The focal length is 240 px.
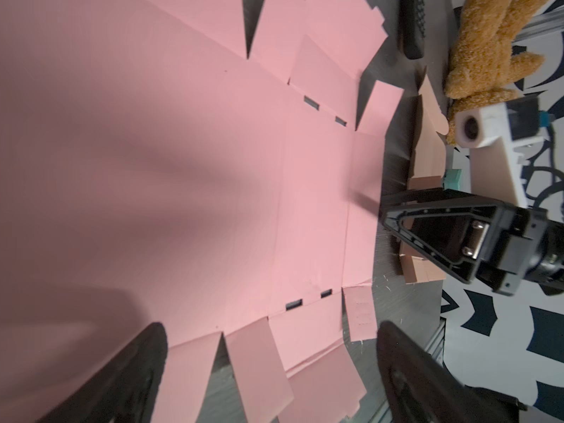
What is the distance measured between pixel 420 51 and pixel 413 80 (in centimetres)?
6.5

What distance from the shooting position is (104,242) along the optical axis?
0.09m

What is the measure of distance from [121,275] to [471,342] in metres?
0.88

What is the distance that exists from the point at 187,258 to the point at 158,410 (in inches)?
2.60

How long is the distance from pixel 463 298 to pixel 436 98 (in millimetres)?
525

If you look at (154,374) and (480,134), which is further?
(480,134)

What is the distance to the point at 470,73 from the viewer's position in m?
0.50

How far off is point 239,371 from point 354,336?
0.14 m

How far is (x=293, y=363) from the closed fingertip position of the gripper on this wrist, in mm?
107

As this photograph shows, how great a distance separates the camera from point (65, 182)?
3.12 inches

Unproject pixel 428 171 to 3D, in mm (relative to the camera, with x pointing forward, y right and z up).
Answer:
(461, 275, 72)

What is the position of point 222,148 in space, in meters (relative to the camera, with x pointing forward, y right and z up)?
(0.124, -0.032, 0.032)

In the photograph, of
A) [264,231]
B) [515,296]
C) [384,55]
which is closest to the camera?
[264,231]

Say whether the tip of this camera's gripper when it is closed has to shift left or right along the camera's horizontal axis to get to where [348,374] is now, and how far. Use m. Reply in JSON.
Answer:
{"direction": "right", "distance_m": 0.063}

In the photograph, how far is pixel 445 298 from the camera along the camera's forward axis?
2.375 ft

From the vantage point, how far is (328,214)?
206mm

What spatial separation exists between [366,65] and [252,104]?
0.15m

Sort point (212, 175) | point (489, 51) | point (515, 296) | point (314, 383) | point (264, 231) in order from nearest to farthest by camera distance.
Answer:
point (212, 175), point (264, 231), point (314, 383), point (489, 51), point (515, 296)

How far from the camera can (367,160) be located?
0.25m

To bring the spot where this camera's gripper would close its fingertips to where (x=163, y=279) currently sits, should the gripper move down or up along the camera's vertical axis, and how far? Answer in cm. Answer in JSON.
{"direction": "up", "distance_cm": 1.8}

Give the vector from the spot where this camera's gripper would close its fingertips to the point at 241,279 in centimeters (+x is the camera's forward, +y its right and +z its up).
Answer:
(4.7, -1.8, 0.9)

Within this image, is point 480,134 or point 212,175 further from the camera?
point 480,134

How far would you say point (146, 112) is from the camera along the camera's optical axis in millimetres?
96

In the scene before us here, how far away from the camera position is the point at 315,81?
0.586 ft

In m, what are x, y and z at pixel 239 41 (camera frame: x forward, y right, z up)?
(0.126, -0.023, 0.088)

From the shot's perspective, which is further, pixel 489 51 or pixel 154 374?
pixel 489 51

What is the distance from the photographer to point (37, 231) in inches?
2.98
